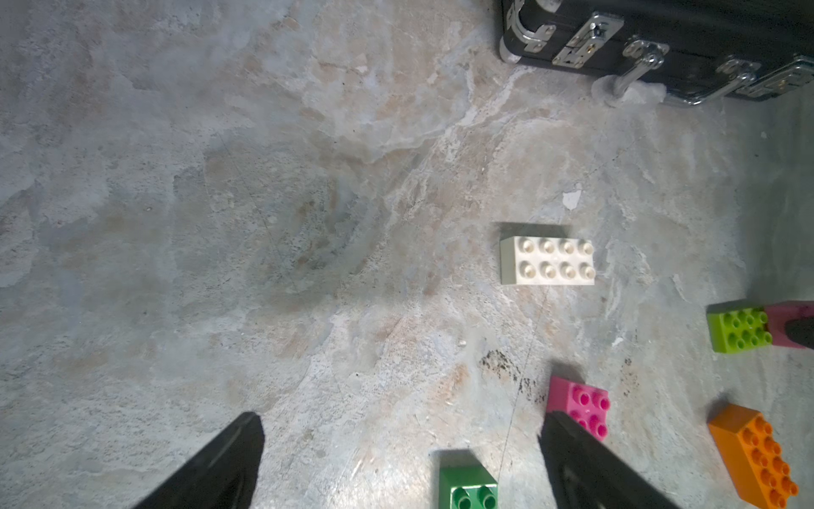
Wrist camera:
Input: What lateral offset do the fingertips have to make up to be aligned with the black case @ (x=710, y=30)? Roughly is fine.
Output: right by 22 cm
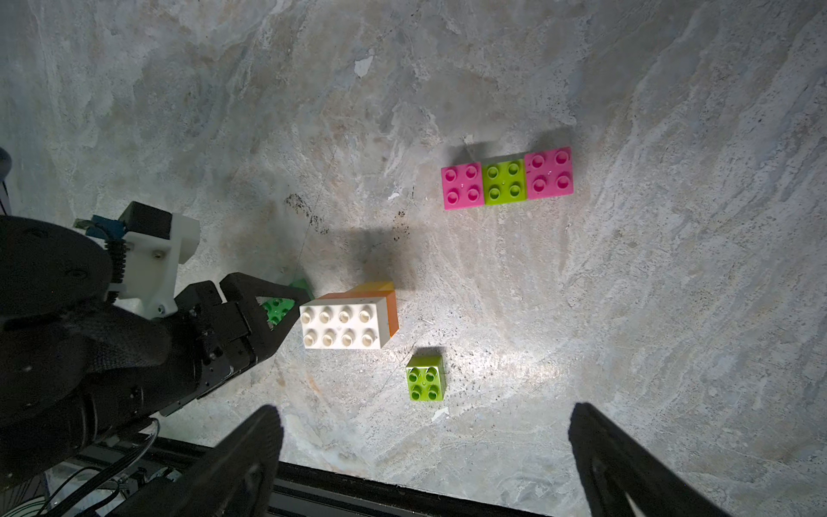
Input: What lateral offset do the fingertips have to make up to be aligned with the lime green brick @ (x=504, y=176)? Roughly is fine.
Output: right by 7 cm
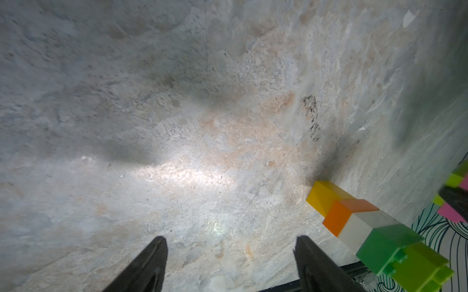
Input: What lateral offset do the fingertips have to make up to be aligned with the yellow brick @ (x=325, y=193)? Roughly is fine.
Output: right by 12 cm
